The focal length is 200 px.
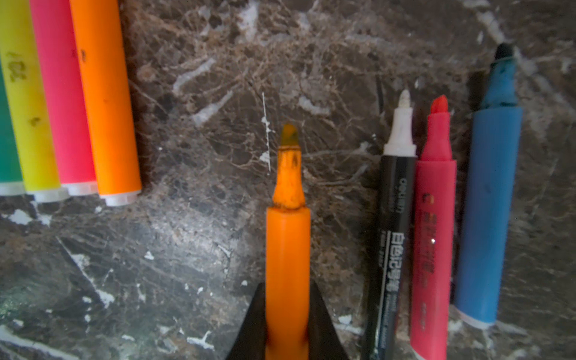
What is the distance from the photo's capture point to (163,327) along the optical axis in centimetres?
11.2

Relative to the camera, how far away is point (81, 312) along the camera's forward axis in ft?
0.364

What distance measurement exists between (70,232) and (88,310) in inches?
1.65

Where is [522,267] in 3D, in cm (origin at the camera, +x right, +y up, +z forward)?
(12.6, -4.4, 10.8)

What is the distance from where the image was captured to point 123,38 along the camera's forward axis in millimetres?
93

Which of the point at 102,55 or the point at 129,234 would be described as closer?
the point at 102,55

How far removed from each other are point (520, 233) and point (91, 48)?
0.217 m

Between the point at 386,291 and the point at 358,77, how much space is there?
9.4cm

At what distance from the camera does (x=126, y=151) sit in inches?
3.54

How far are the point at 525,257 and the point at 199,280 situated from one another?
6.86 inches

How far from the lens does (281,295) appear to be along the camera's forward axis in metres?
0.070

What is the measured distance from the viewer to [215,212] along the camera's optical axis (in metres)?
0.103

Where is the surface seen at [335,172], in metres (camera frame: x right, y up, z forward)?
(0.024, 0.003, 0.101)

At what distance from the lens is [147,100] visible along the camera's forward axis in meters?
0.097

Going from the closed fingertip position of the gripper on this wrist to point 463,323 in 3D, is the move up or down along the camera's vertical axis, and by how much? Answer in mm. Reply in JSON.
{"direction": "down", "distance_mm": 24}

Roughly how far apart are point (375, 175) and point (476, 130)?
1.87 inches

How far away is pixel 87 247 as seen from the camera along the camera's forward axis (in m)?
0.106

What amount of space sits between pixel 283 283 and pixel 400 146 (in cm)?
7.1

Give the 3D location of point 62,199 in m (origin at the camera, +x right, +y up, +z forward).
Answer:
(-0.106, -0.009, 0.095)

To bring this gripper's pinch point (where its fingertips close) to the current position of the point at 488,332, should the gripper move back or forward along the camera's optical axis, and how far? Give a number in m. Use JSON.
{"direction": "forward", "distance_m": 0.018}

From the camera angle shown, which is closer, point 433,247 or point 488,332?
point 433,247

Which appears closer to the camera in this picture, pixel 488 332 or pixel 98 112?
pixel 98 112

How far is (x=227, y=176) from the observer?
0.101 metres

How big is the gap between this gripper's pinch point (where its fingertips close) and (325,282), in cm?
2.4

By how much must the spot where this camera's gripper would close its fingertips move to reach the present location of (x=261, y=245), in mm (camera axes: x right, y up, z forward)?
(-14, 18, 10)
